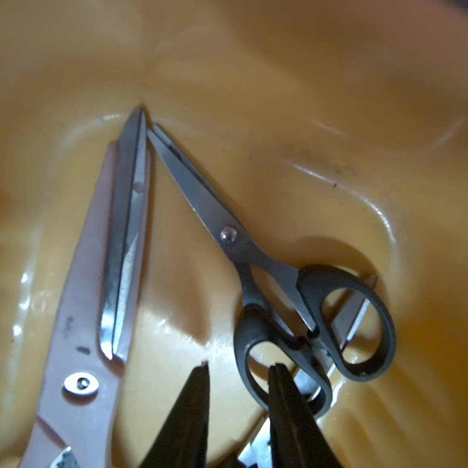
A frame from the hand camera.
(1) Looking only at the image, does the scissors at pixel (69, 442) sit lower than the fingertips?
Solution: Yes.
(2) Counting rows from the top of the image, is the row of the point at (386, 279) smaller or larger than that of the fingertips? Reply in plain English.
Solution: The row number is smaller for the point at (386, 279).
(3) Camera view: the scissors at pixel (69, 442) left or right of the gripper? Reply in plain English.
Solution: From the hand's current position, the scissors at pixel (69, 442) is to the left.
